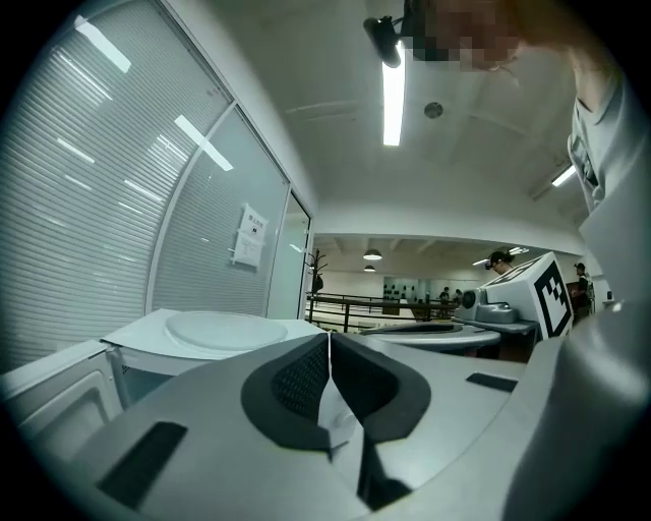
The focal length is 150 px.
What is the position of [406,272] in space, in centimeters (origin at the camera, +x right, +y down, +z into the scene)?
(220.8, 38.8, 400.4)

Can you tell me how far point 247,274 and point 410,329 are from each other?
125.4 centimetres

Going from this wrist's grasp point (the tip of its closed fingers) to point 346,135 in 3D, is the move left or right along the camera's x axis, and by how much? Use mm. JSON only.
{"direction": "right", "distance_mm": 288}

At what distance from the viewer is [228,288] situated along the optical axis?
96.6 centimetres

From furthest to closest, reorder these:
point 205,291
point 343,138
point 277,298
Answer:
point 343,138 → point 277,298 → point 205,291

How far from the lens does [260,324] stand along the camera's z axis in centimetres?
36.0

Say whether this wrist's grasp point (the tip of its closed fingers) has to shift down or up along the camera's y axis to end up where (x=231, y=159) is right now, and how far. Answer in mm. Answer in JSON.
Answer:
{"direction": "up", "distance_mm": 760}

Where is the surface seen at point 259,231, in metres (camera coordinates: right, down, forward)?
(-0.594, -0.238, 1.285)

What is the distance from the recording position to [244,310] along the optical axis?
3.679ft

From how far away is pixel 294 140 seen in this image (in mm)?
1702

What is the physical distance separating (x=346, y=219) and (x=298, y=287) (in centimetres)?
137.3

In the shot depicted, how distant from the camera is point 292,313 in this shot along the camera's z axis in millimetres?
2058

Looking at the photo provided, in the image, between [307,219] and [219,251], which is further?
[307,219]

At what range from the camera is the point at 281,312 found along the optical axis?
1.736 metres

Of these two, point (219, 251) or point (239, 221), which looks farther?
point (239, 221)

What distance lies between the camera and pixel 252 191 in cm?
115.0

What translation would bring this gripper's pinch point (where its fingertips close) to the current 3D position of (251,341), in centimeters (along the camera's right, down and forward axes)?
(-14.6, 9.9, 13.6)

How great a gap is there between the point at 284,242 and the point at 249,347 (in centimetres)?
162.7

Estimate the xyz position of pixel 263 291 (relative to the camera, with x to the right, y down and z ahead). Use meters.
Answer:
(-0.598, 0.315, 1.377)

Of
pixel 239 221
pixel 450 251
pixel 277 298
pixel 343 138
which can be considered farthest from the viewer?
pixel 450 251

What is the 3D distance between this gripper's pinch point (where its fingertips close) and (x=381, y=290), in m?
4.210

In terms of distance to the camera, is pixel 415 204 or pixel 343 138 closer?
pixel 343 138

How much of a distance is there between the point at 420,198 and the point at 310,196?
1.893 meters

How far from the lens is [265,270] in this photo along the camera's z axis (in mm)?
1399

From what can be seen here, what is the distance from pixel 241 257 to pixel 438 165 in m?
3.369

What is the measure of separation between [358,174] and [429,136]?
140.3 cm

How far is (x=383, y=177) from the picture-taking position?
2.590 meters
